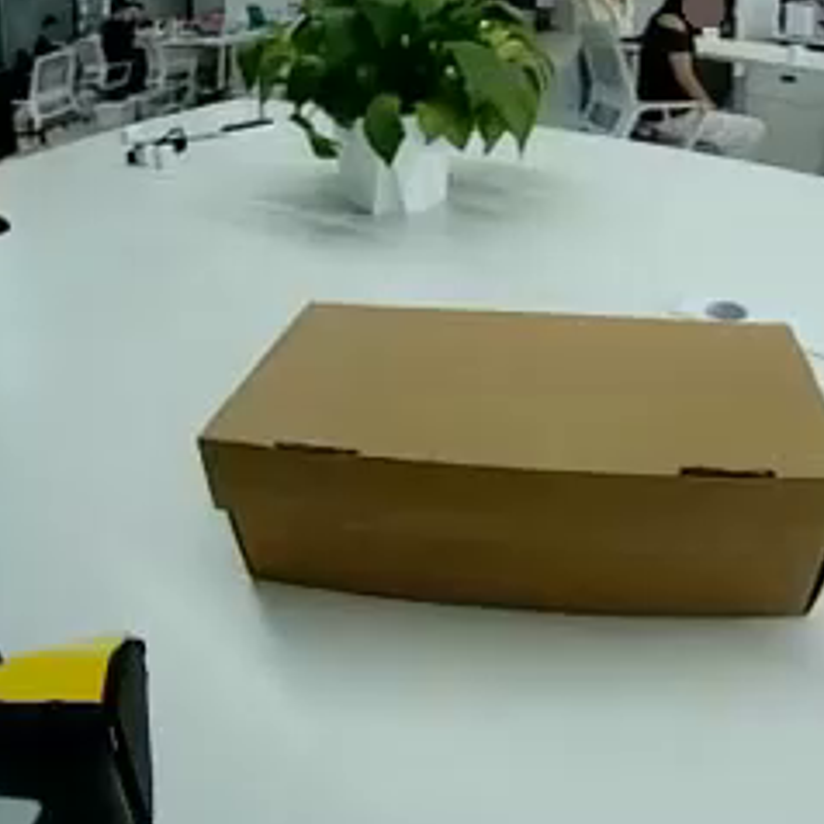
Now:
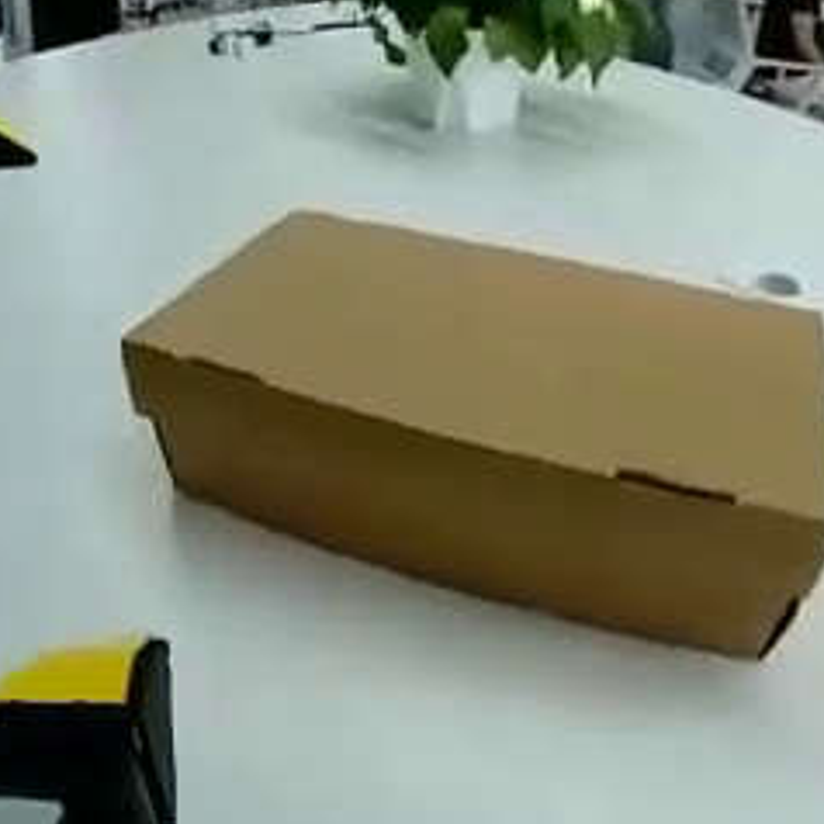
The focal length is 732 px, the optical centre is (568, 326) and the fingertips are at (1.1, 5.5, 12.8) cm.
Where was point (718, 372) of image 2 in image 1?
[723, 383]
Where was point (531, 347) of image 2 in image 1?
[566, 389]
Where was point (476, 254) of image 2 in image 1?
[486, 319]
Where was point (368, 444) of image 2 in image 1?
[450, 493]
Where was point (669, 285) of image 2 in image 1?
[651, 322]
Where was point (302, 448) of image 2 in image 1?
[388, 509]
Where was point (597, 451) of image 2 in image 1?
[651, 460]
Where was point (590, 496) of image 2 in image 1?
[653, 497]
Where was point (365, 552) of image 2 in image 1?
[433, 593]
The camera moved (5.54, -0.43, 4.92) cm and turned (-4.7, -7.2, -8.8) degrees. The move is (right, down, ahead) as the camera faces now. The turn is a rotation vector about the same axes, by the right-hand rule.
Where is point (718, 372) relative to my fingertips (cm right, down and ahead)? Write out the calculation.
Same point in image 1: (723, 383)
Lens distortion: small
Corrected for the turn = (723, 383) rotated by (4.7, 7.2, 8.8) degrees = (815, 355)
Disparity in x = 815 - 718 = 97 px
Pixels from centre = 815 - 568 = 247 px
Depth = (focal length × move right - pixels from centre × move ahead) / disparity = (732 × 5.54 - 247 × 4.92) / 97 = (4055.28 - 1215.24) / 97 = 2840.04 / 97 = 29.3 cm
Right of the camera = (x - centre x) × depth / focal length = (718 - 568) × 29.3 / 732 = 6.0 cm
Down from the camera = (y - centre y) × depth / focal length = (372 - 326) × 29.3 / 732 = 1.8 cm
Offset = (right, down, depth) - fingertips = (6.0, 1.8, 29.3) - (1.1, 5.5, 12.8) = (4.9, -3.7, 16.5) cm
Between the fingers? no
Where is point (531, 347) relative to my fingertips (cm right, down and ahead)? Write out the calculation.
Same point in image 1: (566, 389)
Lens distortion: small
Corrected for the turn = (566, 389) rotated by (4.7, 7.2, 8.8) degrees = (653, 335)
Disparity in x = 653 - 531 = 122 px
Pixels from centre = 653 - 568 = 85 px
Depth = (focal length × move right - pixels from centre × move ahead) / disparity = (732 × 5.54 - 85 × 4.92) / 122 = (4055.28 - 418.2) / 122 = 3637.08 / 122 = 29.8 cm
Right of the camera = (x - centre x) × depth / focal length = (531 - 568) × 29.8 / 732 = -1.5 cm
Down from the camera = (y - centre y) × depth / focal length = (347 - 326) × 29.8 / 732 = 0.9 cm
Offset = (right, down, depth) - fingertips = (-1.5, 0.9, 29.8) - (1.1, 5.5, 12.8) = (-2.6, -4.6, 17.0) cm
Between the fingers? no
